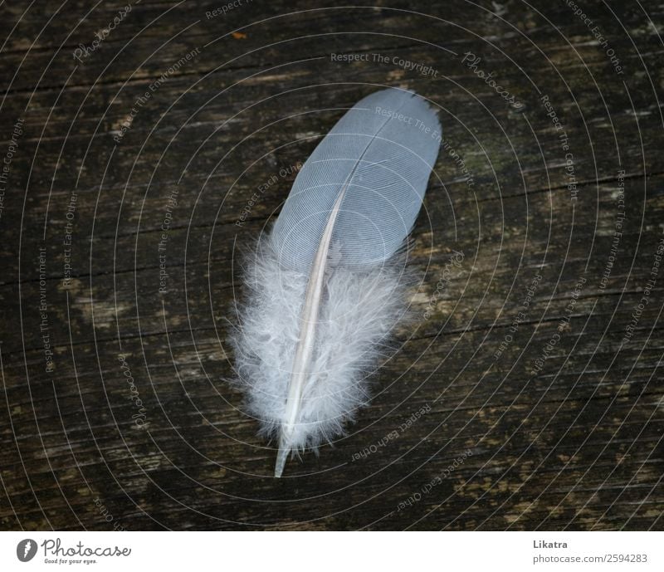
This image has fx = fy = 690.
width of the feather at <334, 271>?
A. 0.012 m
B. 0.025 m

B

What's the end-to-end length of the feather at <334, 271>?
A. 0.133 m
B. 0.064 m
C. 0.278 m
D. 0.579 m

B

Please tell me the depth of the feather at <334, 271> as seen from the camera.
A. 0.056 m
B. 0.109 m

B

